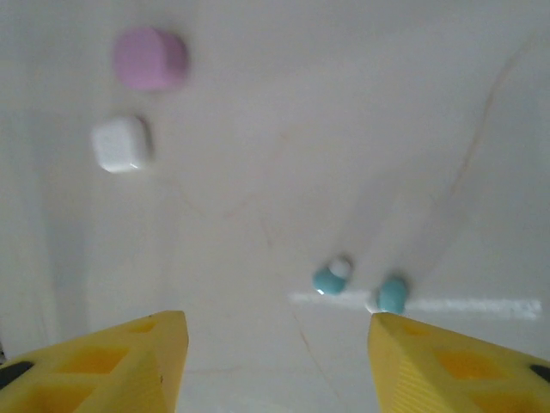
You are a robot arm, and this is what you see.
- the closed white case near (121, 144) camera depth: 27.5 cm
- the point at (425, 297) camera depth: 19.1 cm
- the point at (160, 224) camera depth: 30.3 cm
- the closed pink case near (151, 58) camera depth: 22.9 cm
